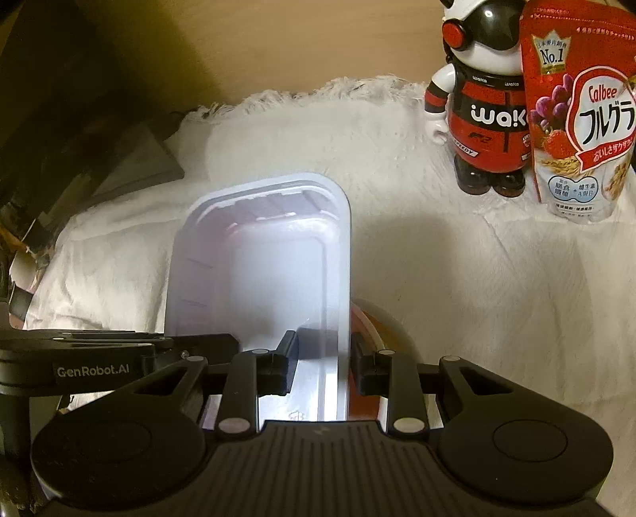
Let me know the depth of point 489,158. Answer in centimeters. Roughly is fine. The depth is 24 centimeters.
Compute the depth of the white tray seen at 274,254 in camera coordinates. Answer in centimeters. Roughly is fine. I'd say 17 centimeters.
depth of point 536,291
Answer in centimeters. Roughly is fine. Roughly 24 centimeters from the viewpoint.
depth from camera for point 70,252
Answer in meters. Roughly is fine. Depth: 0.50 meters.
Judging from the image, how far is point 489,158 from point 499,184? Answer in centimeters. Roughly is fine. Roughly 7 centimeters.
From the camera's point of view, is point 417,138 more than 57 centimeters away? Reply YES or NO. NO
